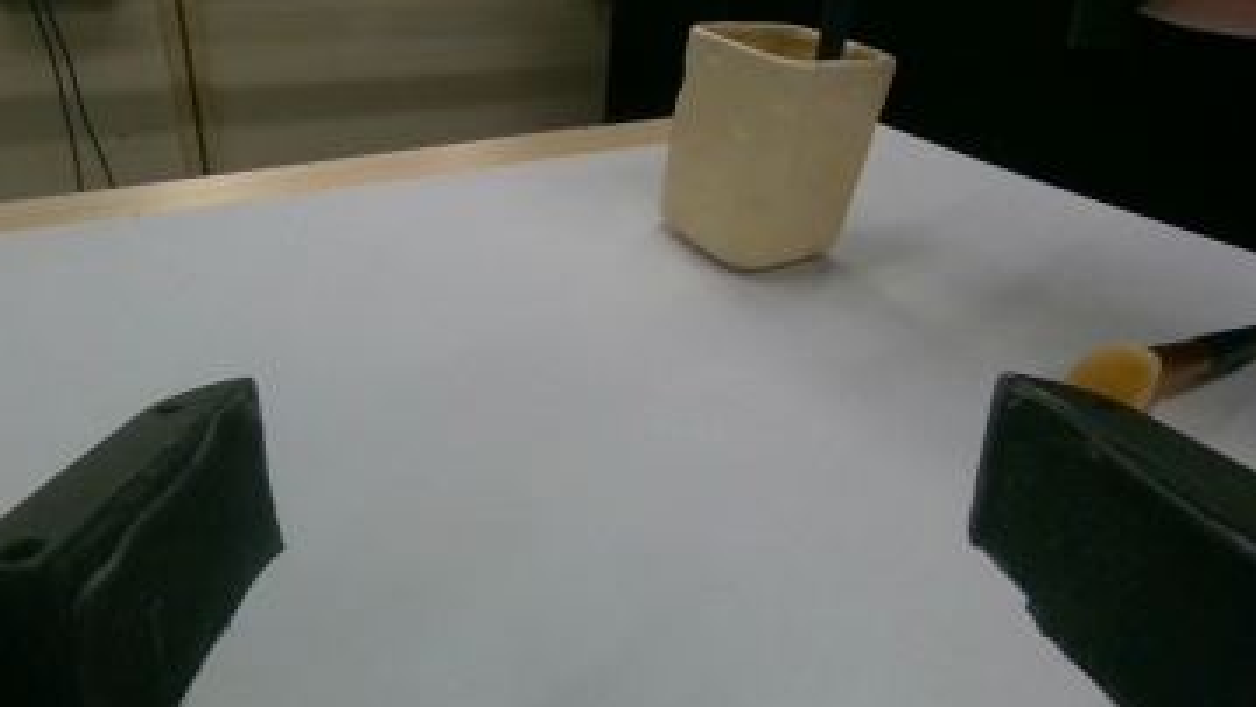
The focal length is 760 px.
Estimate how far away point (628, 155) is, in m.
0.531
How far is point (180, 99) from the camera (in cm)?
135.5
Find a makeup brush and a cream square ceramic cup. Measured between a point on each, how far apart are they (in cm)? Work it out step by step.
Makeup brush: at (1131, 372), depth ≈ 31.5 cm
Cream square ceramic cup: at (774, 106), depth ≈ 34.7 cm
Gap across the image ≈ 18.5 cm
Depth gap = 34.7 − 31.5 = 3.2 cm
Straight-line distance = √(gap across the image² + depth gap²) = √(18.5² + 3.2²) = 18.8 cm
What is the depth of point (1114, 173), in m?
0.840
